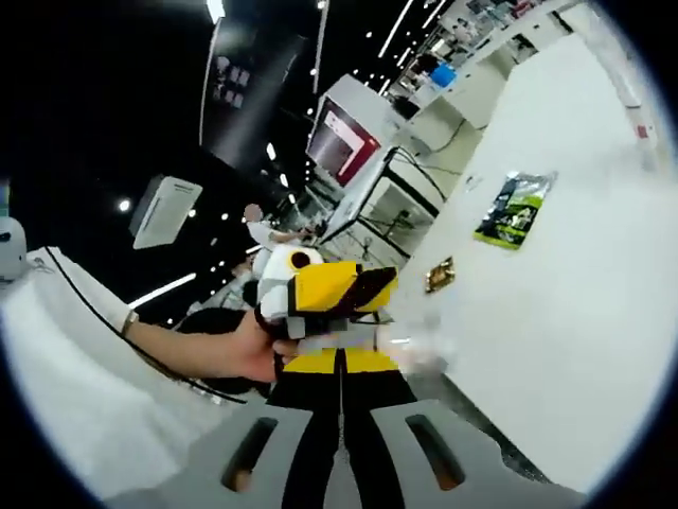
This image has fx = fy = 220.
How far into the scene is the surface at [358, 110], counting from the camera? Round it. Answer: Around 3.97 m.
Give me the range from the camera to the surface at [361, 197]. Round it. Answer: Around 0.50 m.
The surface at [485, 261] and the surface at [473, 111]: which is further from the camera? Answer: The surface at [473, 111].
Estimate the camera's range to the surface at [241, 148]. Round it. Answer: Around 0.73 m.
What's the range from the camera to the surface at [264, 308]? Round it. Answer: Around 0.16 m.
Less than 0.7 m between the lens and the surface at [470, 260]? Yes or no? Answer: Yes.
